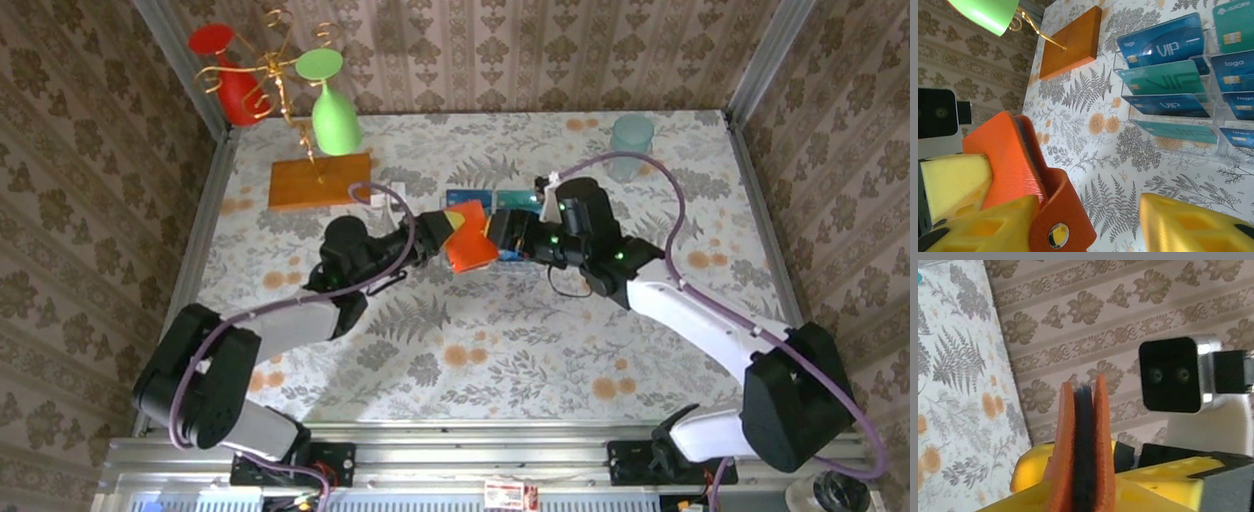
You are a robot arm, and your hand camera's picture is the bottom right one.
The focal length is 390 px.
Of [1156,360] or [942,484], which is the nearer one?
[1156,360]

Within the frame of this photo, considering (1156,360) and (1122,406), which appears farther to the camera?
(1122,406)

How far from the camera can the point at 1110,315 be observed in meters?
0.732

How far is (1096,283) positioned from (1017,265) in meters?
0.169

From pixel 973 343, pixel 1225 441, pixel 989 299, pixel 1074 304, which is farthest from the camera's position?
pixel 1074 304

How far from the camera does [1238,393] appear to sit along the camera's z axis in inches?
7.94

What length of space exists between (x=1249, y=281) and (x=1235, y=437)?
573 millimetres

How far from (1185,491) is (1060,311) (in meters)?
0.652

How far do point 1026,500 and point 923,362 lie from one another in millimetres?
397

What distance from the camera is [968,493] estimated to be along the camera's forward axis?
46.1 cm

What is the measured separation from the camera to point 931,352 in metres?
0.457

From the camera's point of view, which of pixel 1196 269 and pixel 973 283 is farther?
pixel 1196 269

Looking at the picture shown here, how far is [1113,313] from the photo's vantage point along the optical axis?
73.1 centimetres

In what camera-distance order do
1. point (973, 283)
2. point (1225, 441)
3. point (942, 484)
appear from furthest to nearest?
point (973, 283) > point (942, 484) > point (1225, 441)

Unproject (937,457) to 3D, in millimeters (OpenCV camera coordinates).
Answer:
(-160, 77, 416)

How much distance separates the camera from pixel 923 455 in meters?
0.394

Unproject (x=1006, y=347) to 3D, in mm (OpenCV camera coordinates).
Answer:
(-161, -78, 774)

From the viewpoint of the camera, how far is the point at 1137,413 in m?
0.723

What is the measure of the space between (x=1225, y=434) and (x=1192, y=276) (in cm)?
56.2

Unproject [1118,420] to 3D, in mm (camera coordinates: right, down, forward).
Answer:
(62, 64, 730)

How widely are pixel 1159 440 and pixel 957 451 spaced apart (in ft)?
1.267

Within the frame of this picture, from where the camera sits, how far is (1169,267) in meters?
0.712

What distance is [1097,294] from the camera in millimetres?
736
